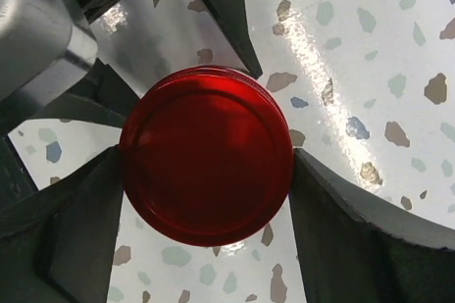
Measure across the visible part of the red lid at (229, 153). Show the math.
Real span ≈ 6.0 cm
Edge pixels: (124, 165), (291, 147)
Span in pixels = √((291 - 124)² + (165 - 147)²) = 168 px
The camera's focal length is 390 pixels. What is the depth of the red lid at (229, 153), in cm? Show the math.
Depth = focal length × real span / span in pixels = 390 × 6.0 / 168 = 13.9 cm
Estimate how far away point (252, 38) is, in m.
0.255
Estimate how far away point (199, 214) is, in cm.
14.0
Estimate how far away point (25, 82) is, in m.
0.076
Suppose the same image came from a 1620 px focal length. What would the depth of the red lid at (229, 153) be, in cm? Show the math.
Depth = focal length × real span / span in pixels = 1620 × 6.0 / 168 = 57.9 cm
